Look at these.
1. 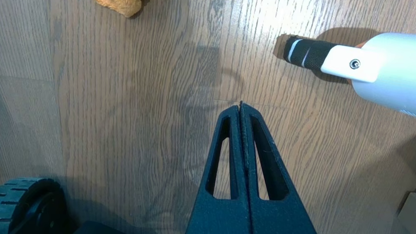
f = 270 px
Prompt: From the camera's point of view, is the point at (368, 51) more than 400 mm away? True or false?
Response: false

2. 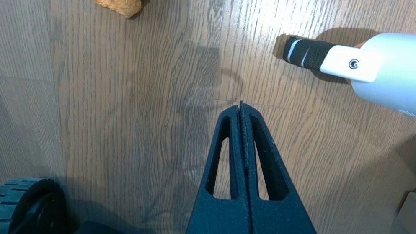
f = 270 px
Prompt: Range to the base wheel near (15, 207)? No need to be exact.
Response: Estimated at 387 mm.

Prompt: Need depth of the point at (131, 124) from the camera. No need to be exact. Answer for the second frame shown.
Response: The point at (131, 124) sits about 444 mm away.

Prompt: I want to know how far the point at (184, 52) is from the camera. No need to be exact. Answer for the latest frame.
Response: 399 mm from the camera.

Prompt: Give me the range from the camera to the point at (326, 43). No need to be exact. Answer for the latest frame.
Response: About 298 mm from the camera.

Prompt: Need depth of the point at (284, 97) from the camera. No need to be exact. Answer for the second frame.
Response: Depth: 414 mm.

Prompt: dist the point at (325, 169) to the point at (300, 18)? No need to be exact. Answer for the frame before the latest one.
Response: Straight line: 251 mm.

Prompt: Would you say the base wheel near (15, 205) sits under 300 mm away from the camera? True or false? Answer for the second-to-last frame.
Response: false

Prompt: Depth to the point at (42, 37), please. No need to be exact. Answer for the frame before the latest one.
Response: The camera is 405 mm from the point at (42, 37).

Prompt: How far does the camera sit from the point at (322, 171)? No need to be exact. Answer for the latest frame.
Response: About 456 mm from the camera.

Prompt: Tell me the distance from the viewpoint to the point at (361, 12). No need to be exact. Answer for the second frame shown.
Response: About 369 mm from the camera.

